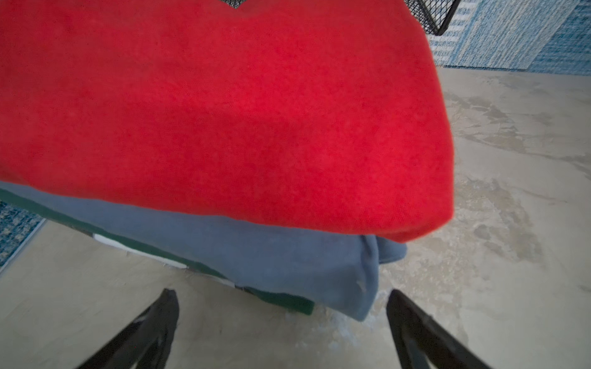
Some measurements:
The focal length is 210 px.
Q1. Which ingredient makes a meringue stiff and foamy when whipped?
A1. Egg whites

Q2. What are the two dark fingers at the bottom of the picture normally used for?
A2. Gripping and picking things up

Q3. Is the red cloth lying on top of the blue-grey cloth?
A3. Yes, the red cloth is on top of the blue-grey one.

Q4. distance point [338, 145] and point [101, 353]
Give it in mm. A rough figure will do.
A4. Approx. 99 mm.

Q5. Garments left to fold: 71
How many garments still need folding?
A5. 71 garments

Q6. What's the distance from my viewpoint to point [378, 138]? Give it in mm. A rough figure will do.
A6. Approx. 87 mm.

Q7. Give the 3D distance separating the folded bright red t-shirt seen at [221, 110] and point [292, 317]. Give it in mm. A rough figure will do.
A7. Approx. 134 mm.

Q8. Tell me how far into the scene the folded bright red t-shirt seen at [221, 110] sits, measured from the camera. Give it in mm. A rough figure will do.
A8. Approx. 88 mm.

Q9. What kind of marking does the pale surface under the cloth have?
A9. It has irregular, blotchy darker patches.

